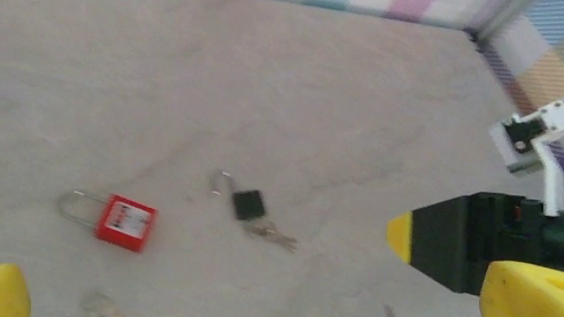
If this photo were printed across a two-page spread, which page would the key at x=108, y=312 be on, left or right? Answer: Left.
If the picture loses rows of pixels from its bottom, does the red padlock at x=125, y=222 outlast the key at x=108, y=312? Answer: Yes.
